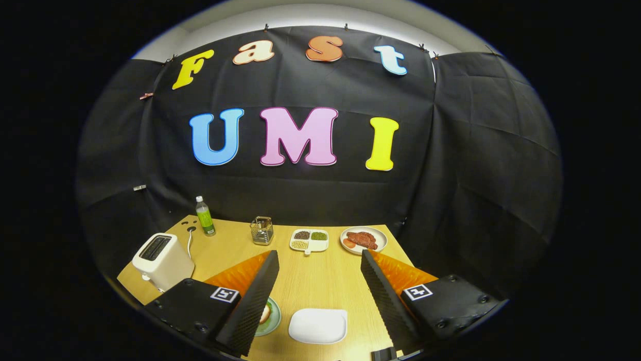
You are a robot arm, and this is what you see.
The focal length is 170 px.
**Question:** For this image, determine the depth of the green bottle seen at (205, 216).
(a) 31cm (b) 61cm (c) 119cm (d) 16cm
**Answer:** b

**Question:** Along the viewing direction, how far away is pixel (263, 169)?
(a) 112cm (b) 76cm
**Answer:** b

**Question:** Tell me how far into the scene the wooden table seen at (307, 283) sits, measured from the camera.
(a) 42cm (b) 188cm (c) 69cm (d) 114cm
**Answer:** a

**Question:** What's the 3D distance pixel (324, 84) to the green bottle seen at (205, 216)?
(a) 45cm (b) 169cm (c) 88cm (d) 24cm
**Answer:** c

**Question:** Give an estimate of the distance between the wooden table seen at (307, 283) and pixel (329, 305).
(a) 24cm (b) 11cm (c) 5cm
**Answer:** b

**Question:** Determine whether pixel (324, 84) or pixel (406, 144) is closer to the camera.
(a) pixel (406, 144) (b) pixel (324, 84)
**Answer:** b

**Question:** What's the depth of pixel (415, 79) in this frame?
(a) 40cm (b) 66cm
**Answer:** b

